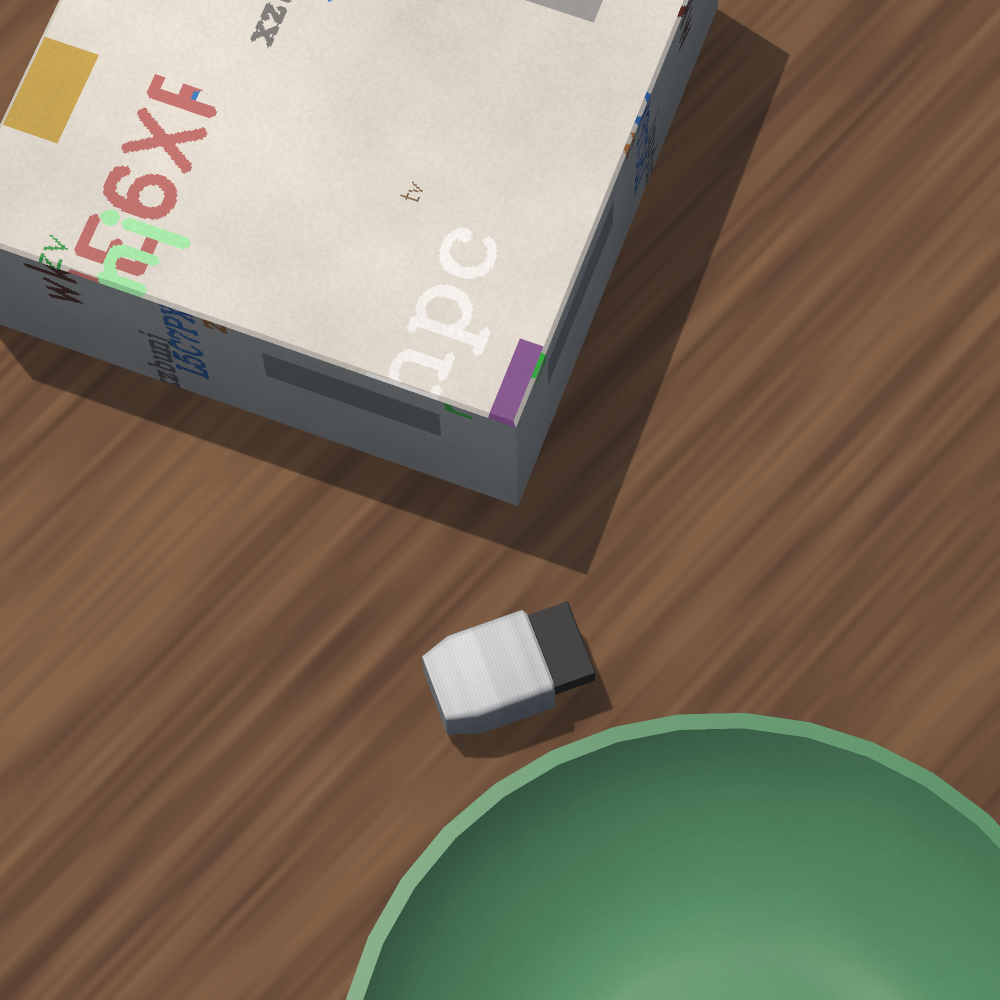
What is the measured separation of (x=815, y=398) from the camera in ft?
2.210

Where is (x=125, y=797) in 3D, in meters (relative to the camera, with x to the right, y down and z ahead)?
(-0.073, 0.058, 0.647)

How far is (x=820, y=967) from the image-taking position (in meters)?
0.629

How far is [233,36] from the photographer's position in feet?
2.145

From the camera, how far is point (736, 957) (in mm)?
630

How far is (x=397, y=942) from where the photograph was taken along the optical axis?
61.0cm

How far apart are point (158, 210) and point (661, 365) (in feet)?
0.356

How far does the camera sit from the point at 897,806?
2.037ft

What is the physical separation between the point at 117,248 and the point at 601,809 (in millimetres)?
142

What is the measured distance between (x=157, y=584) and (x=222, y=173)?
0.273ft

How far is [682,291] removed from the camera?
0.682 metres

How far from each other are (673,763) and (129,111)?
165 mm

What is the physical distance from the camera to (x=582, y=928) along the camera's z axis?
63.0 cm

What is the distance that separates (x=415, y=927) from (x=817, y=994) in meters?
0.078

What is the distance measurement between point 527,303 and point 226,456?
0.077 meters

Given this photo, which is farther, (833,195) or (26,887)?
(833,195)

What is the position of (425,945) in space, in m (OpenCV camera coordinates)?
(-0.014, 0.082, 0.615)

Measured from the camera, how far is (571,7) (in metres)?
0.655

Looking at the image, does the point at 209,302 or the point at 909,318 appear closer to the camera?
the point at 209,302

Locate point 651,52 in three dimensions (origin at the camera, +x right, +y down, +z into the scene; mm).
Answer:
(30, -88, 651)
